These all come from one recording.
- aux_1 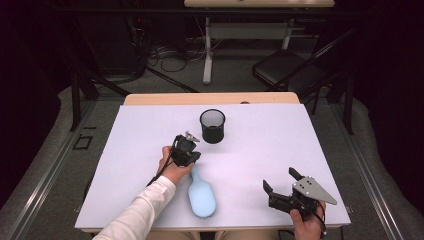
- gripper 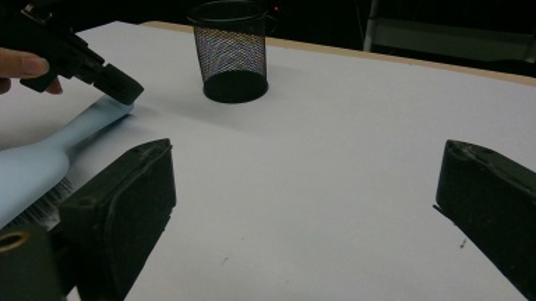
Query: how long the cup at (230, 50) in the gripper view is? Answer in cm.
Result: 12.8cm.
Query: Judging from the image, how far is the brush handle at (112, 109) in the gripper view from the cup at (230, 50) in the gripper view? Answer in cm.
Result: 13.5cm.
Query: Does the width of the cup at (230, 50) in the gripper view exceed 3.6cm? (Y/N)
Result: Y.
